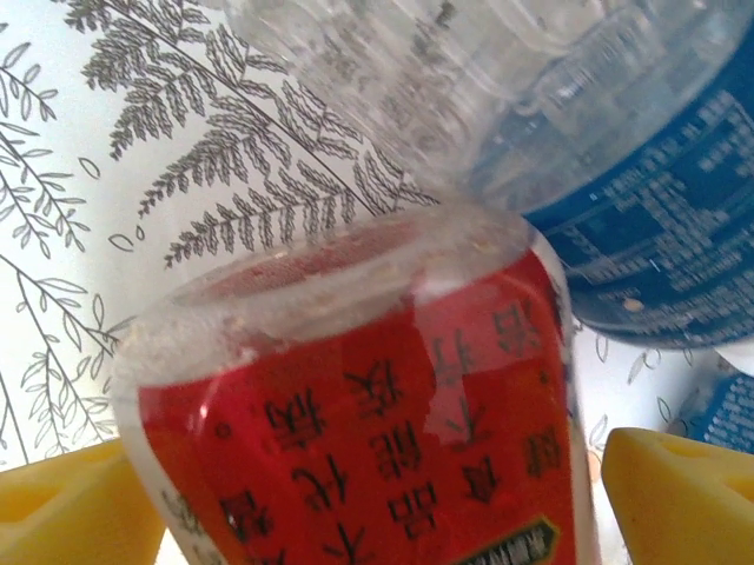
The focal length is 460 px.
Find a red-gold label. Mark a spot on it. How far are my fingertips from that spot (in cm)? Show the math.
Where the fingertips would meet: at (389, 450), depth ≈ 9.4 cm
Red-gold label: at (402, 440), depth ≈ 5.3 cm
Forward = object depth − fingertip depth = 5.3 − 9.4 = -4.1 cm
Right of the fingertips ≈ 0.1 cm
Down from the fingertips ≈ -1.6 cm
Distance = √(forward² + right² + down²) = √((-4.1)² + 0.1² + (-1.6)²) = 4.4 cm
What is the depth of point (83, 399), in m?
0.105
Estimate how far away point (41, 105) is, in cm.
9.3
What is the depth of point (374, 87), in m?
0.111
